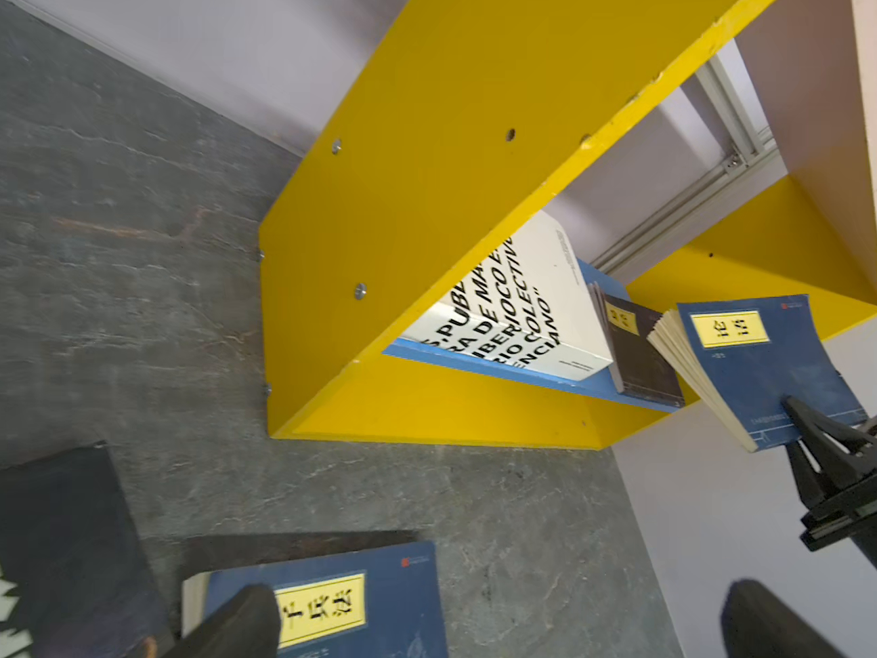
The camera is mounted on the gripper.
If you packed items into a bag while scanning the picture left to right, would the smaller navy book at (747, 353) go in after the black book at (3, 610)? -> yes
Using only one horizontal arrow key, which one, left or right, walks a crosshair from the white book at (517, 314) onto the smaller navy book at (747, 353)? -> right
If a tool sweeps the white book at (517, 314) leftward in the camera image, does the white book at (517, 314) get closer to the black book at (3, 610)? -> yes
